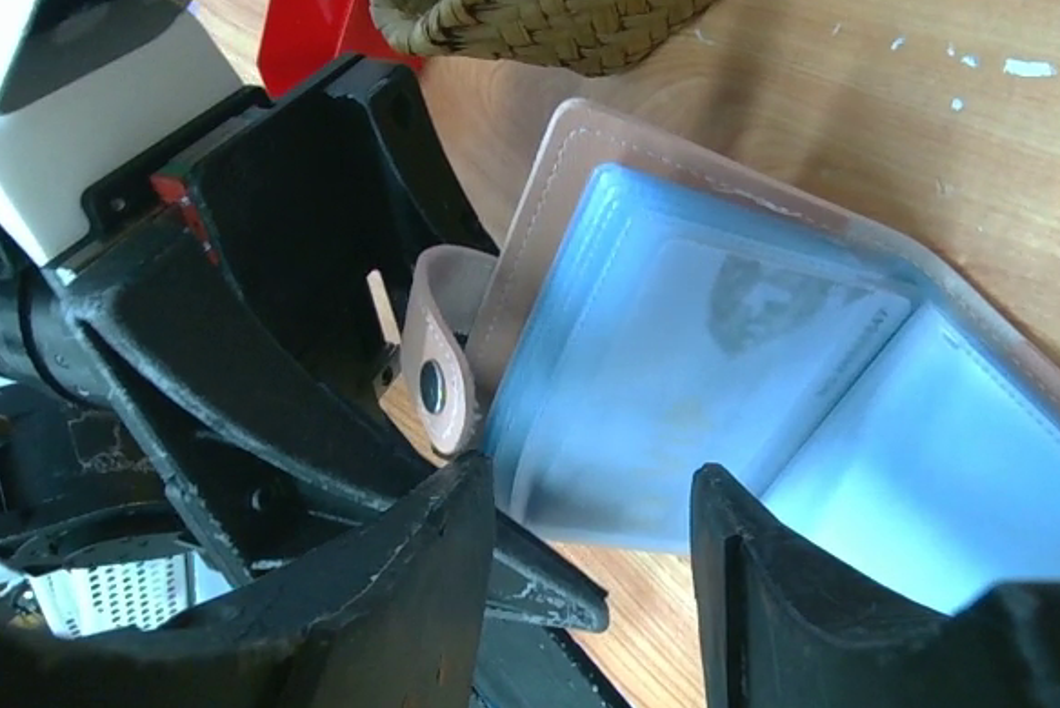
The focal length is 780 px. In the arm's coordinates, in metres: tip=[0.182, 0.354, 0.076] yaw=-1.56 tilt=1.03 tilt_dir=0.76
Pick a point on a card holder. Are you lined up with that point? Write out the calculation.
Card holder: pixel (964, 479)
Where the gripper would land if it went straight down: (646, 455)
Error right in the picture ~ 0.046 m
Error up in the picture ~ -0.002 m
Picture right, in the arm's axes = (cos(yaw), sin(yaw)) = (cos(-1.56), sin(-1.56)) = (0.011, -1.000)
Picture up, in the arm's axes = (-sin(yaw), cos(yaw)) = (1.000, 0.011)
Move = error right * picture right + error up * picture up = 0.046 * (0.011, -1.000) + (-0.002) * (1.000, 0.011) = (-0.001, -0.046) m
Target = tip + move = (0.182, 0.354) + (-0.001, -0.046) = (0.181, 0.308) m
Length of the move = sqrt((-0.001)**2 + (-0.046)**2) = 0.046 m
Lined up (within 0.02 m)? 0.046 >= 0.02, so no
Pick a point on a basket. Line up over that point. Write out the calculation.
Basket: pixel (568, 6)
Where the gripper would land if it went straight down: (646, 455)
Error right in the picture ~ -0.028 m
Error up in the picture ~ 0.091 m
Picture right, in the arm's axes = (cos(yaw), sin(yaw)) = (cos(-1.56), sin(-1.56)) = (0.011, -1.000)
Picture up, in the arm's axes = (-sin(yaw), cos(yaw)) = (1.000, 0.011)
Move = error right * picture right + error up * picture up = -0.028 * (0.011, -1.000) + 0.091 * (1.000, 0.011) = (0.091, 0.029) m
Target = tip + move = (0.182, 0.354) + (0.091, 0.029) = (0.273, 0.383) m
Length of the move = sqrt(0.091**2 + 0.029**2) = 0.096 m
Lined up before moving (within 0.02 m)? 0.096 >= 0.02, so no
